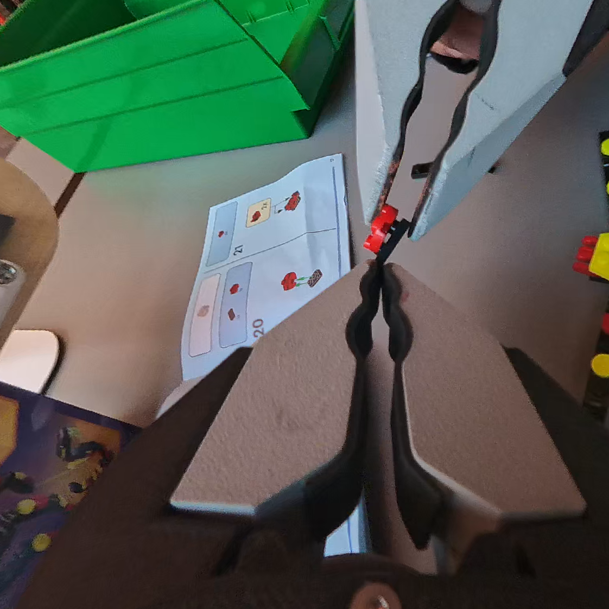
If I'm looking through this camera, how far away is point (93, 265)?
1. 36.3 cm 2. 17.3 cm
1
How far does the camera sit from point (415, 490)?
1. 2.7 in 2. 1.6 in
1
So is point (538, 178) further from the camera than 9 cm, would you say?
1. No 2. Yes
2
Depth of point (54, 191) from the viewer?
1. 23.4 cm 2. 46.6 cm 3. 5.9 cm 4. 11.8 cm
2
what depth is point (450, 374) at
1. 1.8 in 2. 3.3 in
2
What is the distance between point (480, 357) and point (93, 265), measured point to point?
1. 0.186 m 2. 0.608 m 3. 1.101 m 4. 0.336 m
4
